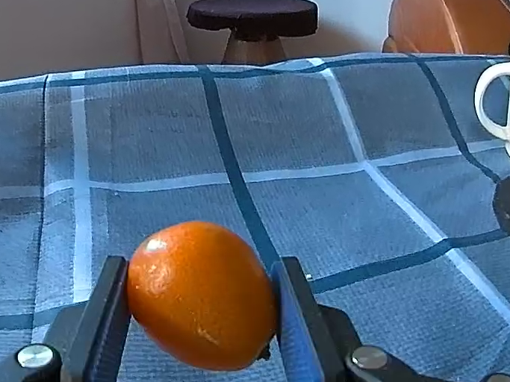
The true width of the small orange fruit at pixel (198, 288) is 3.9 centimetres.
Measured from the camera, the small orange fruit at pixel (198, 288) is 10.1 centimetres away.
